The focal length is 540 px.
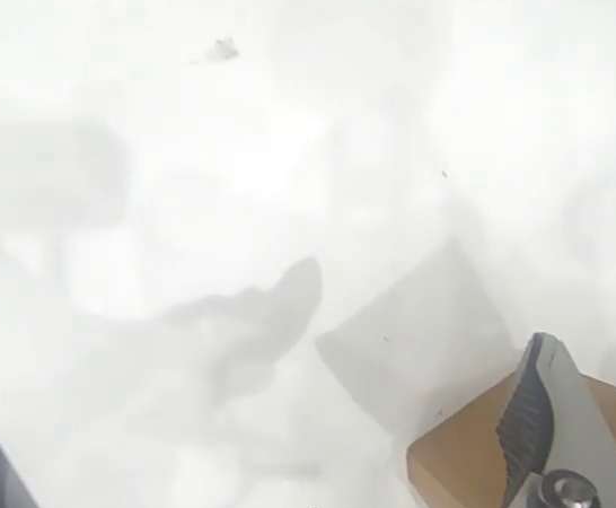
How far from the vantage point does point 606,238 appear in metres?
0.28

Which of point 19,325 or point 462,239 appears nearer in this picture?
point 19,325

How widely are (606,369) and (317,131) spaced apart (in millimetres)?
193

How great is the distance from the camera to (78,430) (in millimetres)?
215

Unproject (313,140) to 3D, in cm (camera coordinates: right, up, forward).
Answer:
(0.2, 4.7, 23.4)

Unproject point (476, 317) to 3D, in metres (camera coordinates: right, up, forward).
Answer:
(0.080, -0.030, 0.260)

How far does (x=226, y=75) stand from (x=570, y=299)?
194mm

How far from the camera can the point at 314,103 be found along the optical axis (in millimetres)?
232

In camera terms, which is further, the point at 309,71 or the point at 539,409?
the point at 309,71

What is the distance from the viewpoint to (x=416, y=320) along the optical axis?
0.827 feet

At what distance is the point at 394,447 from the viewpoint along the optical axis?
25.3 centimetres

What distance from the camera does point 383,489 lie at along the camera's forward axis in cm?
25.3

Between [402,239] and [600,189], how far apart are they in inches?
4.13

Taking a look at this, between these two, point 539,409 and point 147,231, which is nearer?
point 539,409

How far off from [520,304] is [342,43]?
0.477ft

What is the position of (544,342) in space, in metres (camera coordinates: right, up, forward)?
(0.052, -0.019, 0.120)

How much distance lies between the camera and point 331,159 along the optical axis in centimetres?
23.6

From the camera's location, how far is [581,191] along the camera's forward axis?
0.27 metres

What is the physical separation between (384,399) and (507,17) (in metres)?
0.18

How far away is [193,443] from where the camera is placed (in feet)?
0.75

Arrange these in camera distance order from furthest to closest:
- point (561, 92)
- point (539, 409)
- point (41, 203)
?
point (561, 92)
point (41, 203)
point (539, 409)

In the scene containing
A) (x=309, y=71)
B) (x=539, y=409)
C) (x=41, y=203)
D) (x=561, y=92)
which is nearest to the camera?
(x=539, y=409)
